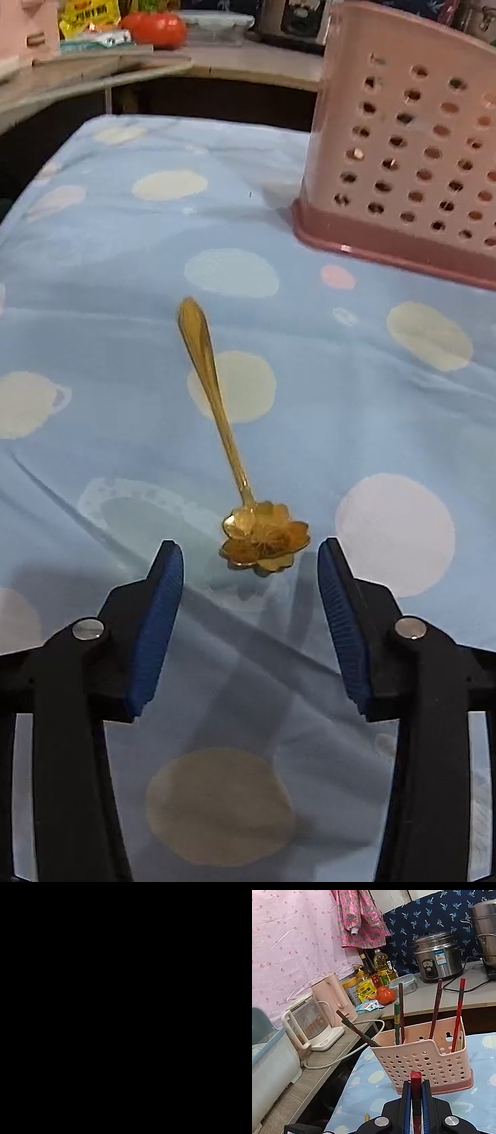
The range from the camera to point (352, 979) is 40.8 inches.
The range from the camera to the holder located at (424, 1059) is 12.2 inches.
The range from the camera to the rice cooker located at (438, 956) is 32.8 inches.
